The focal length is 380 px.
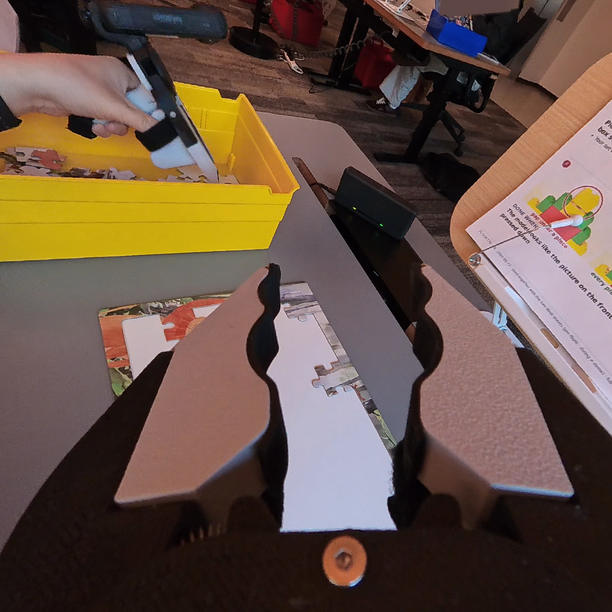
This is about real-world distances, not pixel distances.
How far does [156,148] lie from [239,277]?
16.6 centimetres

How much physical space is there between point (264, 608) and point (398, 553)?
0.018 metres

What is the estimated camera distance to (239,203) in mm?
404

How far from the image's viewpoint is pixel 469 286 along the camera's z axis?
56.3 centimetres

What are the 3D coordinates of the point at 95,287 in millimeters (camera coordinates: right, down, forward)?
(-195, -19, 388)

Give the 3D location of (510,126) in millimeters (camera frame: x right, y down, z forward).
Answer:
(2395, -2089, 4022)

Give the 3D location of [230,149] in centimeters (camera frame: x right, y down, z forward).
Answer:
(-10.4, -23.1, 56.5)

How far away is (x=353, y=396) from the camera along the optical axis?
380mm

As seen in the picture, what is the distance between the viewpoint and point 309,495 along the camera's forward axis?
310mm

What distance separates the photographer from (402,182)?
2.319m

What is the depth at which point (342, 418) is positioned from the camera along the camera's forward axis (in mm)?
361

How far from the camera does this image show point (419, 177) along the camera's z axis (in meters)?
2.433

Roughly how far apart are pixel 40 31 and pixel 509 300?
218.7cm

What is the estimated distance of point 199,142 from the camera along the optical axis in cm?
44.1

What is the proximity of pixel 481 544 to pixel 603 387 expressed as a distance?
30.4 cm

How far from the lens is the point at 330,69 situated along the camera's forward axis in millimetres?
3089

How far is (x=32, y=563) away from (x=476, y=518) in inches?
2.70
